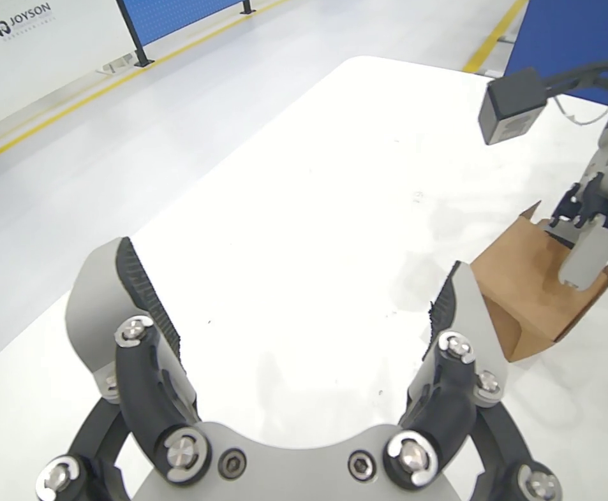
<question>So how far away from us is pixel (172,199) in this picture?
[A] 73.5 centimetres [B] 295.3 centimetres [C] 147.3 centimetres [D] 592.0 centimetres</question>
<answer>C</answer>
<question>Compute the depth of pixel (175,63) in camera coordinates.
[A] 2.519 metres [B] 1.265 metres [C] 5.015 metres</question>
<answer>A</answer>
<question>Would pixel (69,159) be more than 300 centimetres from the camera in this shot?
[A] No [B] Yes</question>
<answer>A</answer>
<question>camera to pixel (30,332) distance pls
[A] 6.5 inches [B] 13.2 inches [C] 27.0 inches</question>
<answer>B</answer>
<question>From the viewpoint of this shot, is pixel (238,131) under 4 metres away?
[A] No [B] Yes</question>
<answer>B</answer>
